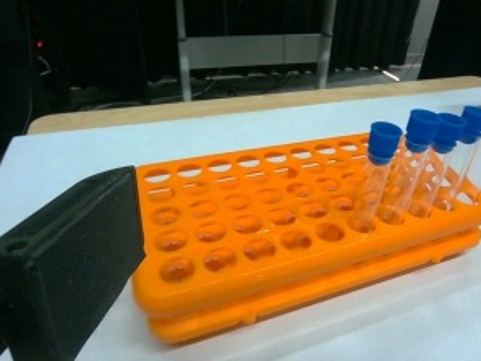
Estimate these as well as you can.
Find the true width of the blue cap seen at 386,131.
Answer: 1.4 centimetres or so.
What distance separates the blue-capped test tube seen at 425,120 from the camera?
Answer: About 18.3 centimetres.
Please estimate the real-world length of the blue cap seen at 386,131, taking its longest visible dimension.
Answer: It measures roughly 2.2 centimetres.
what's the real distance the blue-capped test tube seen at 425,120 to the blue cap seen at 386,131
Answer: Around 2.2 centimetres, point to point.
